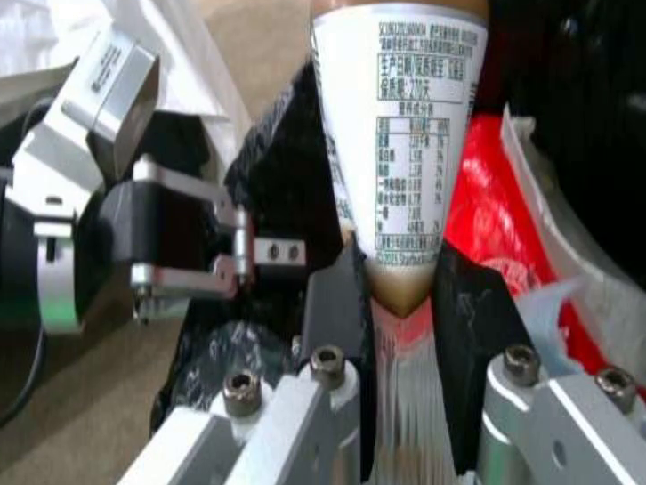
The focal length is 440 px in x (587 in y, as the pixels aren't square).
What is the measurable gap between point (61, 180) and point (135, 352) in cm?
62.6

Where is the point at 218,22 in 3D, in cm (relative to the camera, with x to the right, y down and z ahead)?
(-45.9, -73.3, 201.3)

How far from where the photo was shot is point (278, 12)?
1757mm

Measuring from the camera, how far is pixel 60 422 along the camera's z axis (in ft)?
2.403

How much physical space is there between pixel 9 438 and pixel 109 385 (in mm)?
185

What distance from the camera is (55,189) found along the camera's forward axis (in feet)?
0.644

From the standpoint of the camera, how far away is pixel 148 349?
0.760m

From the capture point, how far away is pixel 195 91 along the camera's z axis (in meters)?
0.584

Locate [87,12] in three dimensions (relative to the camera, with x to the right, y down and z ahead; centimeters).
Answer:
(-27.2, -20.1, 53.8)

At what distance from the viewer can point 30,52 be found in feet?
1.732

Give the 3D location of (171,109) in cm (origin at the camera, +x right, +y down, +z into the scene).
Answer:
(-19.7, -13.1, 59.3)

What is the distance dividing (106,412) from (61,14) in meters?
0.436

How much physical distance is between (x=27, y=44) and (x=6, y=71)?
0.031m

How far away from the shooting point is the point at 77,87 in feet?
0.673

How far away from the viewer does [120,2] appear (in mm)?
552

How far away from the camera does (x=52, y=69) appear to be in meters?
0.540
